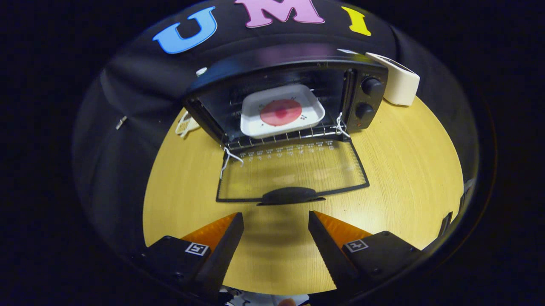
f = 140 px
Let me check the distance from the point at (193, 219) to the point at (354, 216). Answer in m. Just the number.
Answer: 0.354
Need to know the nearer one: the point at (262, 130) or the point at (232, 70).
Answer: point at (232, 70)
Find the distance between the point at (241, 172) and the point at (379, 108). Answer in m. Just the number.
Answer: 0.435
